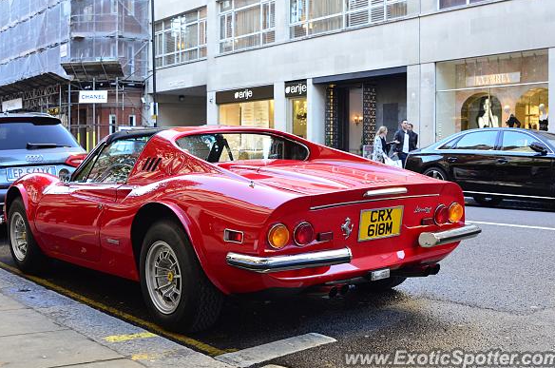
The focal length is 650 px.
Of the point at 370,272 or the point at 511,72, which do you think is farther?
the point at 511,72

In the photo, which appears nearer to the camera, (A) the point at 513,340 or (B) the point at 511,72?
(A) the point at 513,340

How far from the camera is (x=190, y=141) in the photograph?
499 centimetres

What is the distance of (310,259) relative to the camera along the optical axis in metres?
3.80

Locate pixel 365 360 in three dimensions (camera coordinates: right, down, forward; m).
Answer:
(0.52, 1.04, 3.86)

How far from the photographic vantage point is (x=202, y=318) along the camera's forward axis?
166 inches

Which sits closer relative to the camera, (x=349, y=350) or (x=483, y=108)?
(x=349, y=350)

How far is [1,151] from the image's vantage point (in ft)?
26.4

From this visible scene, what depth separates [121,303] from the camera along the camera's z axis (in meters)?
5.31

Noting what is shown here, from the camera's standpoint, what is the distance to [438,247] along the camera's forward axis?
4.59 metres

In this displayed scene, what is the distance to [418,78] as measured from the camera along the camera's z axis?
22746mm

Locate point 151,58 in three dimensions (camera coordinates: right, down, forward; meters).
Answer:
(-7.36, -7.33, 38.17)

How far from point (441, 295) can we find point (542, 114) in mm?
15972

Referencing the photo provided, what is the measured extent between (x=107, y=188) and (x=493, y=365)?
119 inches

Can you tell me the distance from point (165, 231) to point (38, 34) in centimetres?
3974

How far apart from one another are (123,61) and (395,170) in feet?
114

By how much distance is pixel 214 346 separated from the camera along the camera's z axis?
417cm

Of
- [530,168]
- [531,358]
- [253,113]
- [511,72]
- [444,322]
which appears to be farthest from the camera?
[253,113]

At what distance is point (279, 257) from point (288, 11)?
2572 centimetres

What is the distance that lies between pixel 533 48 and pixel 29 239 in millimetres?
17281

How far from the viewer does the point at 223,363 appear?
3.71 m

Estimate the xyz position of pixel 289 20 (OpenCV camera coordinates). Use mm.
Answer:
(512, -7058, 28275)

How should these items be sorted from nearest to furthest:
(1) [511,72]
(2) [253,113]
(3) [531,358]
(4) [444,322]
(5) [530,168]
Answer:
(3) [531,358] < (4) [444,322] < (5) [530,168] < (1) [511,72] < (2) [253,113]
